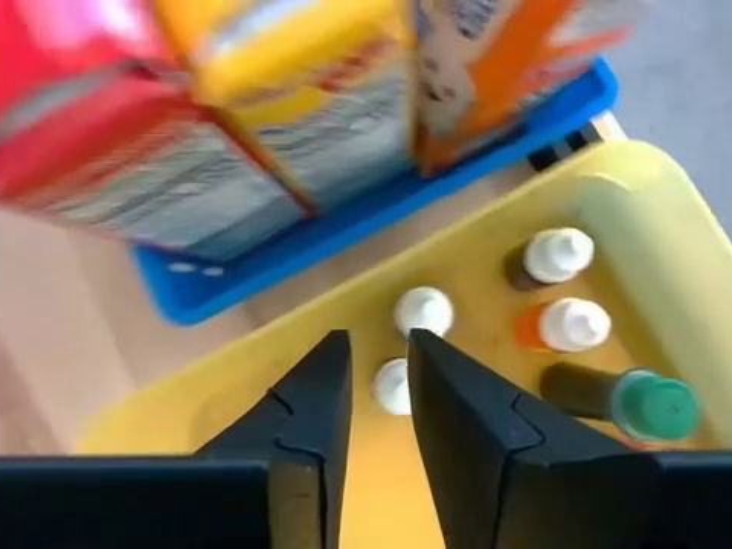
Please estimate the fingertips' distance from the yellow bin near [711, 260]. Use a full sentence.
The distance from the fingertips to the yellow bin near [711, 260] is 9.9 centimeters.
